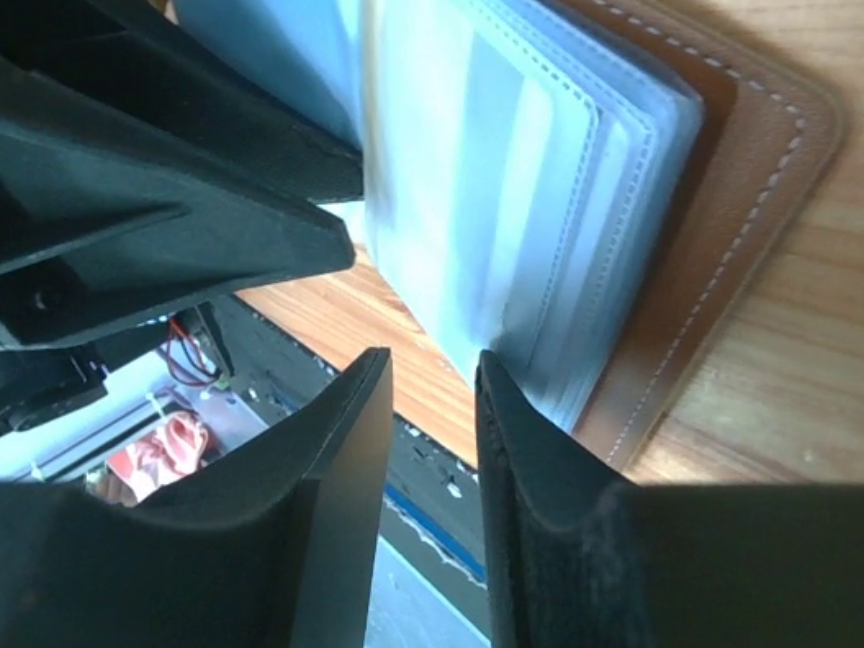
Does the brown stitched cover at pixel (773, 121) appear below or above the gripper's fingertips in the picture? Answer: above
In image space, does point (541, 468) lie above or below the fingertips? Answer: below
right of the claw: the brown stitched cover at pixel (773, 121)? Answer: yes
